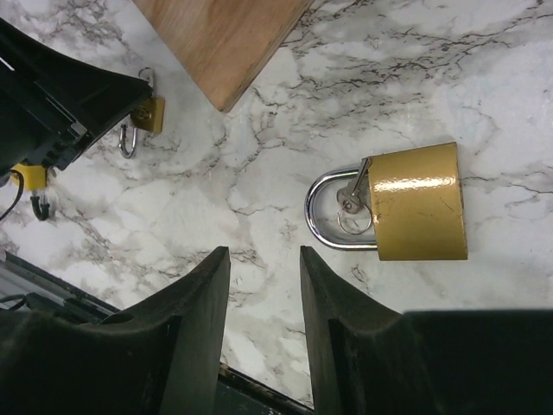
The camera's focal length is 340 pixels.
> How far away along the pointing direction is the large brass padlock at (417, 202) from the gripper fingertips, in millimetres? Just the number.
46
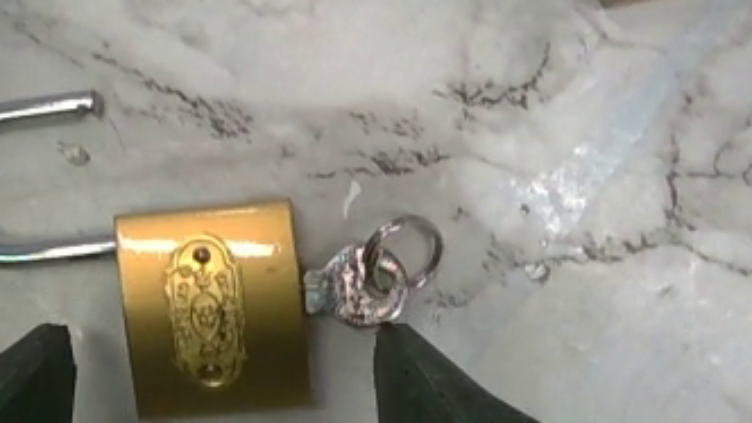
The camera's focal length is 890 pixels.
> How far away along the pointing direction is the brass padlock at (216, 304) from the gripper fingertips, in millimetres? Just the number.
7
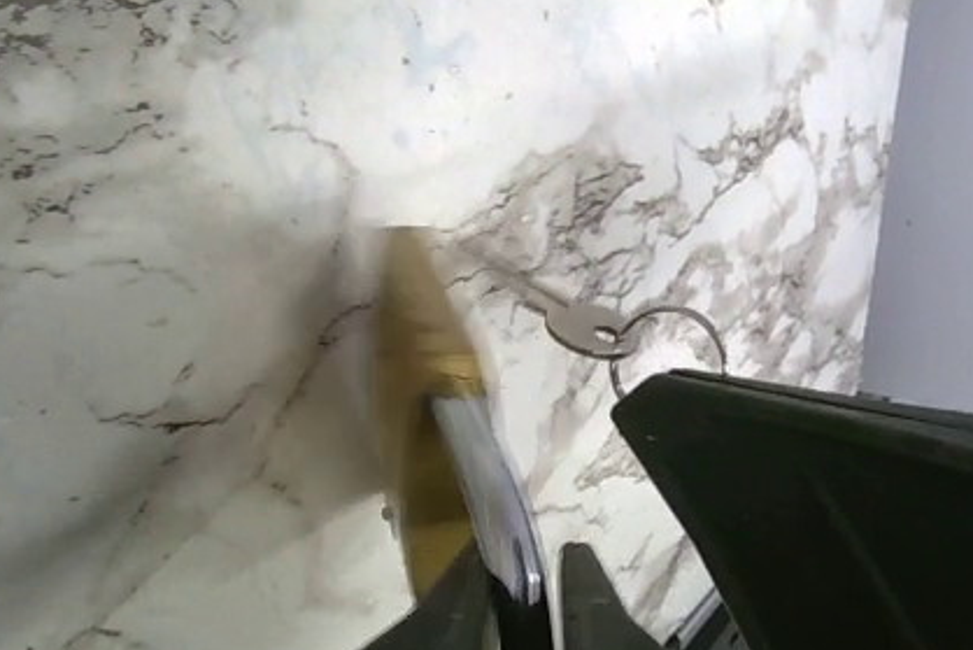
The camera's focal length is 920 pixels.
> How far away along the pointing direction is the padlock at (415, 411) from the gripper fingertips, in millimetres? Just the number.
23
